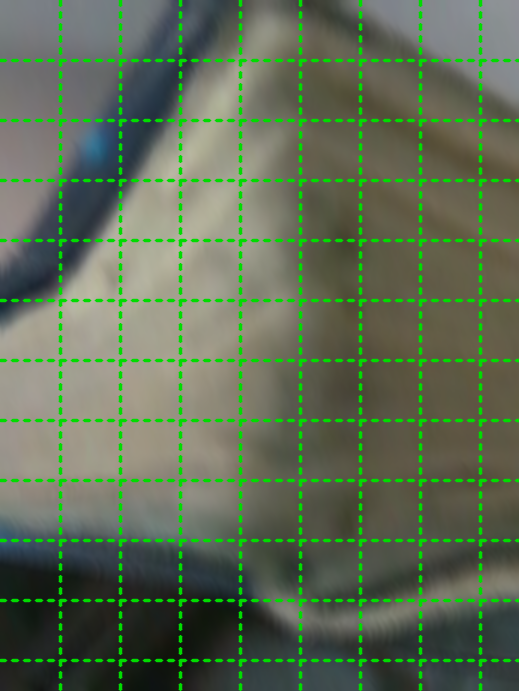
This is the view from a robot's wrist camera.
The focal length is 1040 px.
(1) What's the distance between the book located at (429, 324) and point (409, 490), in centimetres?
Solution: About 0.8 centimeters.
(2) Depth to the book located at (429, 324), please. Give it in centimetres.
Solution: About 4.9 centimeters.
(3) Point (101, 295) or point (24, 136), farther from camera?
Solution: Point (24, 136).
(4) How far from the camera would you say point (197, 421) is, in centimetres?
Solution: About 5.2 centimeters.
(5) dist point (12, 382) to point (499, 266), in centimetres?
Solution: About 2.7 centimeters.
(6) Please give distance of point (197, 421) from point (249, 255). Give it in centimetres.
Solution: About 0.9 centimeters.
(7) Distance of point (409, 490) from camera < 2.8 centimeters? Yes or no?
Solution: No.
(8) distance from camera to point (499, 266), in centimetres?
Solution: About 5.0 centimeters.
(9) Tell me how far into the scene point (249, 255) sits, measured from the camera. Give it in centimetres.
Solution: About 5.2 centimeters.
